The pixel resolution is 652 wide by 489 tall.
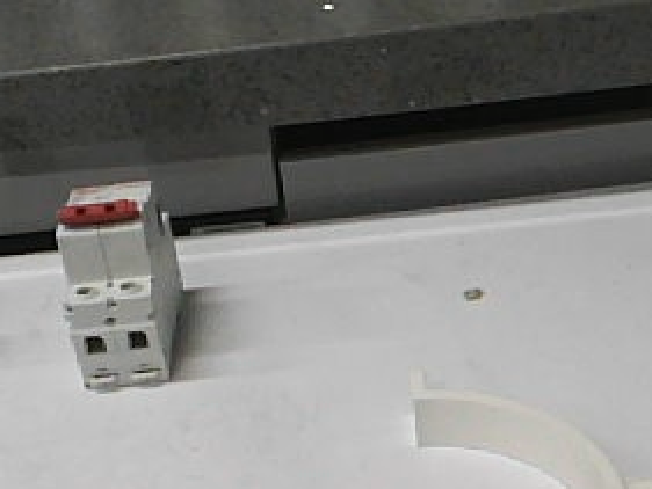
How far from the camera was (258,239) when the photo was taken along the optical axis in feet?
1.90

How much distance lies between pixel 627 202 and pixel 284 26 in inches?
7.37

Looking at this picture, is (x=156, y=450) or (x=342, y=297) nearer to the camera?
(x=156, y=450)

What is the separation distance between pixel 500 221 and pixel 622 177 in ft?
0.22

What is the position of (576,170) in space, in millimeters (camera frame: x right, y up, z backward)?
(124, 36, -579)

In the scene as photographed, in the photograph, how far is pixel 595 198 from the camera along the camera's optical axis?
57.7 centimetres

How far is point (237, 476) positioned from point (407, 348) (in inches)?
3.95

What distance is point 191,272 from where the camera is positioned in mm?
555

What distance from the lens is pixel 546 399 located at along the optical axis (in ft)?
1.41

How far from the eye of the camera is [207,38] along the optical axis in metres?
0.55

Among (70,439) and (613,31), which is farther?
(613,31)

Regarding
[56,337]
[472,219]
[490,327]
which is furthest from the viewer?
[472,219]

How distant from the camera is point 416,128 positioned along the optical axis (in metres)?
0.58

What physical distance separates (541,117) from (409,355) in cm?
16.8

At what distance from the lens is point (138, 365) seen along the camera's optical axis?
463 millimetres

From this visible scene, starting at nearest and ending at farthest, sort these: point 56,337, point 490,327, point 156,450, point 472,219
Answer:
1. point 156,450
2. point 490,327
3. point 56,337
4. point 472,219

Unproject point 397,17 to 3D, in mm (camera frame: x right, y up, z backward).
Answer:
(33, 105, -543)

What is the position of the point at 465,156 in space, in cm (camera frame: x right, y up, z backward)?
(6.9, 4.3, -57.2)

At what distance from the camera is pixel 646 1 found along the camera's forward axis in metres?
0.52

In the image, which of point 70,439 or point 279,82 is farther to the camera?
point 279,82

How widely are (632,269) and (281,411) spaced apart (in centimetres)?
17.5

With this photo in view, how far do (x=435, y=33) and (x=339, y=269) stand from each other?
0.12 m

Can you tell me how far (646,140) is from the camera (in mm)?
572
